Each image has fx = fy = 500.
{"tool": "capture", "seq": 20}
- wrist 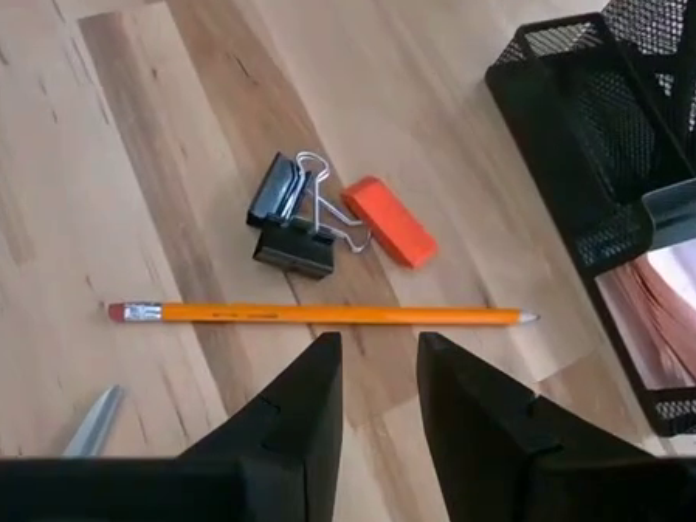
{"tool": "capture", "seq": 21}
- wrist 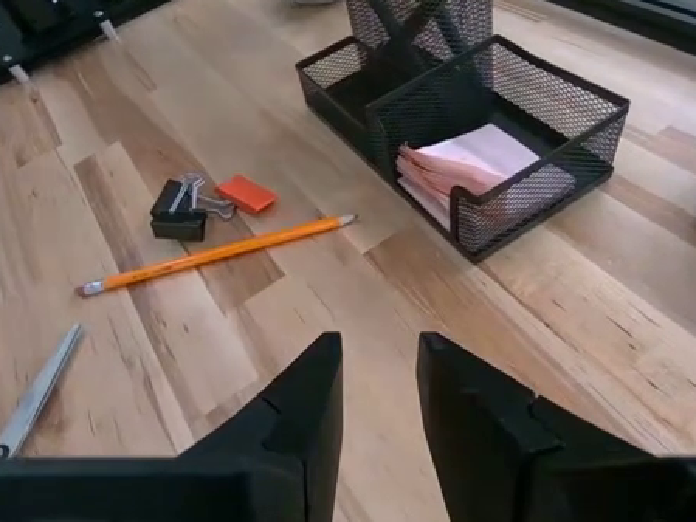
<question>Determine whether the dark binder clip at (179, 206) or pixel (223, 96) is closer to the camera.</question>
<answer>dark binder clip at (179, 206)</answer>
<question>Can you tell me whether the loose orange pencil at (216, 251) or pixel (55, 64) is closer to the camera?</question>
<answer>loose orange pencil at (216, 251)</answer>
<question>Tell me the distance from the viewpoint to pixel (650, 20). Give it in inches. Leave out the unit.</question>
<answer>14.8</answer>
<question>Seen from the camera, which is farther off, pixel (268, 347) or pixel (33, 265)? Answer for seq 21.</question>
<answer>pixel (33, 265)</answer>
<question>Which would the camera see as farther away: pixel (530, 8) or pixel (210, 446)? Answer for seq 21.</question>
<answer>pixel (530, 8)</answer>
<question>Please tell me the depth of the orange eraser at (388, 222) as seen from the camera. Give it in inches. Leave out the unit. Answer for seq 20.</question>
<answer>9.3</answer>
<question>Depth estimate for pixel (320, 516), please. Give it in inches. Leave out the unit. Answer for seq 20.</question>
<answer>2.9</answer>
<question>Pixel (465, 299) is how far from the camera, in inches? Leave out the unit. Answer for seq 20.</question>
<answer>9.4</answer>
